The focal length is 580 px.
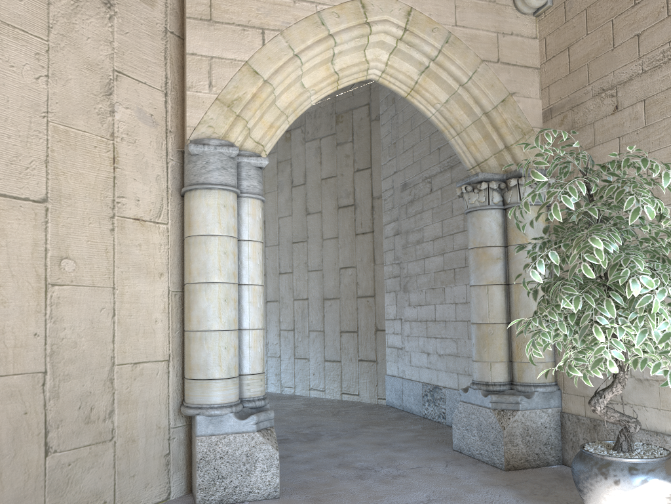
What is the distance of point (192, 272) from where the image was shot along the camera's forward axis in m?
2.83

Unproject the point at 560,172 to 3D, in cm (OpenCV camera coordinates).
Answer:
(103, -49, 267)

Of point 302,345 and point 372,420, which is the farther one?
point 302,345

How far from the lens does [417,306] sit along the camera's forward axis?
17.0 ft

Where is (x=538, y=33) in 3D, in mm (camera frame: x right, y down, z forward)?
(1258, -1519, 3600)

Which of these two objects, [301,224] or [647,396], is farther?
[301,224]

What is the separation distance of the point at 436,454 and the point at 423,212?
2.19 metres

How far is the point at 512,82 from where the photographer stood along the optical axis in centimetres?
351

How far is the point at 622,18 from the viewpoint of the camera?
2.97 metres

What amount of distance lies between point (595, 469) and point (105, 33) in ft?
9.19

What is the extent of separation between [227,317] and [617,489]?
1820 millimetres

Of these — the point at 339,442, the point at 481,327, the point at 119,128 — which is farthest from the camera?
the point at 339,442

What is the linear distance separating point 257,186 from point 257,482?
1508mm

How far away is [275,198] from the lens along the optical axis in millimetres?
7110

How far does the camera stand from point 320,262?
6.54 meters

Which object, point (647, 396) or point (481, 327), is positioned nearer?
point (647, 396)

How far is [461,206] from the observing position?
4467 millimetres

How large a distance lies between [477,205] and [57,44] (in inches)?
93.9

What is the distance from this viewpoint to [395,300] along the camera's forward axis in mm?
5638

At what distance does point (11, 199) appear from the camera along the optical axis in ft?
7.32

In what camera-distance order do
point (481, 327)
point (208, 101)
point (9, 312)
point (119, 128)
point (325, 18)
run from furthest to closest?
point (481, 327), point (325, 18), point (208, 101), point (119, 128), point (9, 312)

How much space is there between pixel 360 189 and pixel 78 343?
13.6 ft

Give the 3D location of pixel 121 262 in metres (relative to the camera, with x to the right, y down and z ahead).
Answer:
(-0.98, -0.07, 2.67)
